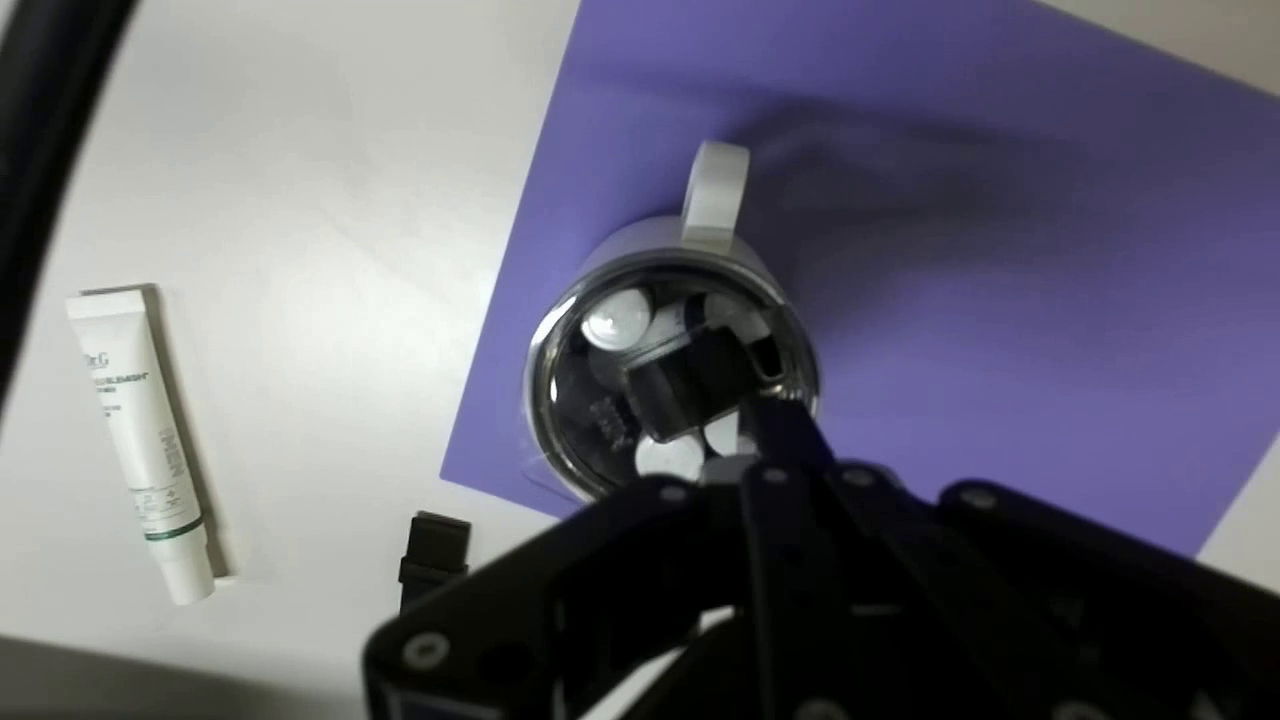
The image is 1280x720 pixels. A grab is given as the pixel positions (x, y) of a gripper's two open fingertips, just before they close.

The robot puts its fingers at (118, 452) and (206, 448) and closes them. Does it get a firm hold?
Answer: Yes

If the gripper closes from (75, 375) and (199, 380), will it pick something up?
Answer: Yes

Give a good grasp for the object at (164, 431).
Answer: [[80, 400], [239, 497]]

